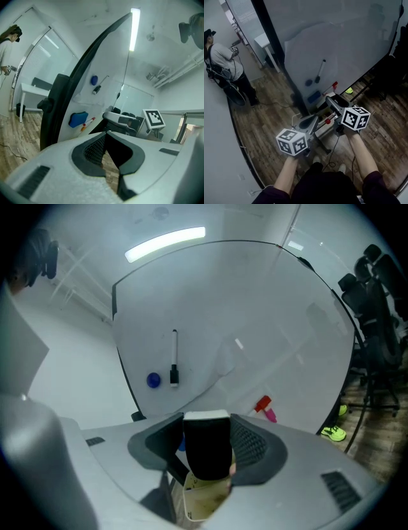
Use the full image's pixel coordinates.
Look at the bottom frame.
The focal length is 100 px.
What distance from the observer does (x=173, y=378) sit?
0.170 metres

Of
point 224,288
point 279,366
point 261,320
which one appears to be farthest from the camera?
point 224,288

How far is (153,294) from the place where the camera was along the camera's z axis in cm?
22.2

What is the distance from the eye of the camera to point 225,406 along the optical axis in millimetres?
165

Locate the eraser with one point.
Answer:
[206,449]

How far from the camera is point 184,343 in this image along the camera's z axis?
18.7 centimetres

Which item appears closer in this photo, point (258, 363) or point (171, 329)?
point (258, 363)

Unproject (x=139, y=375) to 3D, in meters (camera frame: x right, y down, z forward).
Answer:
(-0.139, 0.018, 0.182)

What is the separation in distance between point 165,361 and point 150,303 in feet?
0.589

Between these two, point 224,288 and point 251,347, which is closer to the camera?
point 251,347

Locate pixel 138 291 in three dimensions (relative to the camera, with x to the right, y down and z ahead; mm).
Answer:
(-221, -251, 233)

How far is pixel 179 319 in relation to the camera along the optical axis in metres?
0.199

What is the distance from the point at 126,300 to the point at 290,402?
540 millimetres

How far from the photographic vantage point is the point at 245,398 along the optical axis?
0.166m

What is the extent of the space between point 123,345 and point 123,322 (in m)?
0.073

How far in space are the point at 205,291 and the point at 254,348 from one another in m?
0.191

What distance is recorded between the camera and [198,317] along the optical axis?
0.648 ft

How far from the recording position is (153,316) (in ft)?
0.672
